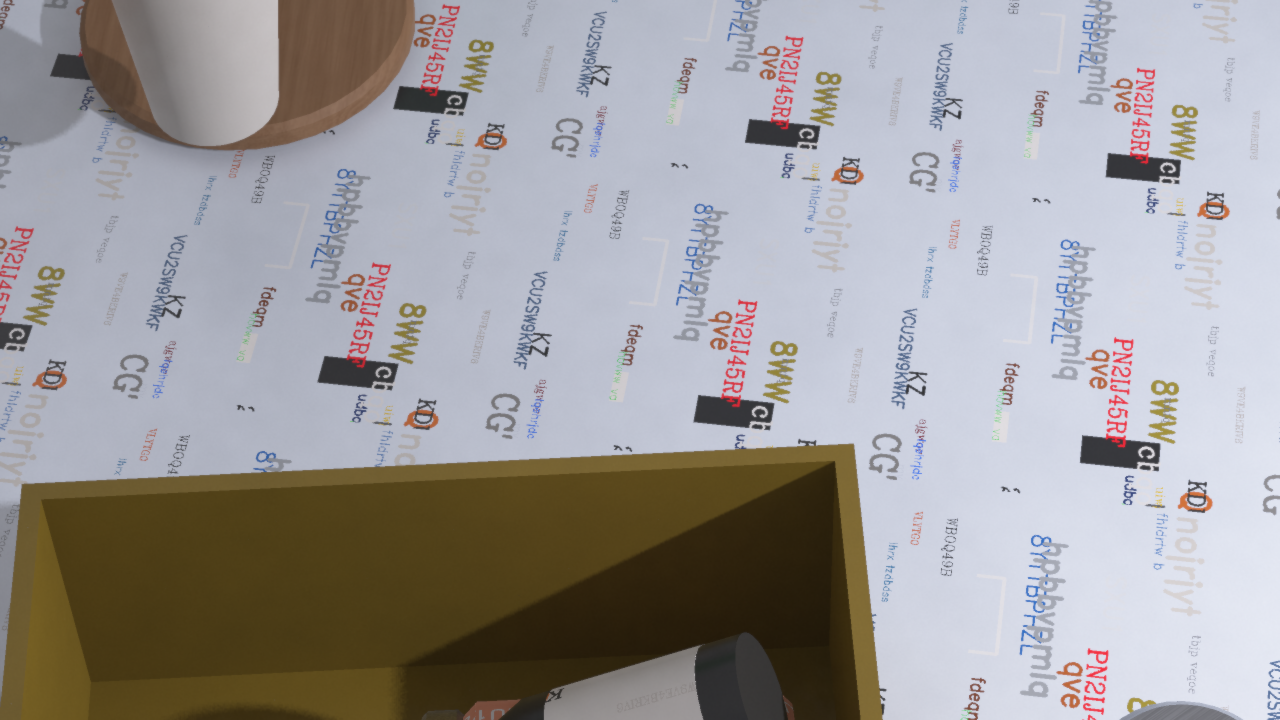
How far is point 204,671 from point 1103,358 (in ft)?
1.282

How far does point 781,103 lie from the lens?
1476 mm

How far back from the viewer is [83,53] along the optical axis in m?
1.491

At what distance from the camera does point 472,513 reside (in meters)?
1.213

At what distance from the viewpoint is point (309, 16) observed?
149.9 centimetres

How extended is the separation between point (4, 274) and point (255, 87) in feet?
0.473

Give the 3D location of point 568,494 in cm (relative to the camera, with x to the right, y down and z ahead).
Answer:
(-2.6, 4.9, 120.7)

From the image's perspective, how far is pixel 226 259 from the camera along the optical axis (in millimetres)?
1426

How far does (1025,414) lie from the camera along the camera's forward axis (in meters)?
1.362

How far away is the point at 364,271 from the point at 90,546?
0.242 metres

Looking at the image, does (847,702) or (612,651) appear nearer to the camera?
(847,702)

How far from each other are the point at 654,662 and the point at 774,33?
0.446 m

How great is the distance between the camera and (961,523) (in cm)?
132.7

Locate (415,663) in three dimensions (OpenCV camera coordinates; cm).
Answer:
(-8.6, 11.7, 128.6)

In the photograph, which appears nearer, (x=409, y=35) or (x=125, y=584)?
(x=125, y=584)

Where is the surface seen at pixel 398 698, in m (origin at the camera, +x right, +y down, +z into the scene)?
(-0.092, 0.130, 1.278)

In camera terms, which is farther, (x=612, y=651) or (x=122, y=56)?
(x=122, y=56)

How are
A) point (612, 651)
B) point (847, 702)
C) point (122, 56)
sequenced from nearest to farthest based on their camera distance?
point (847, 702) < point (612, 651) < point (122, 56)

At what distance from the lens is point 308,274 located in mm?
1420

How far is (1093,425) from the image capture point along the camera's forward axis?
1.357 m

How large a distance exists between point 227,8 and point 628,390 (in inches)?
8.88

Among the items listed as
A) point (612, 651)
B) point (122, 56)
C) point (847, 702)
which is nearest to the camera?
point (847, 702)

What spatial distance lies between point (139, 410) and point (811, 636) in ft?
0.984
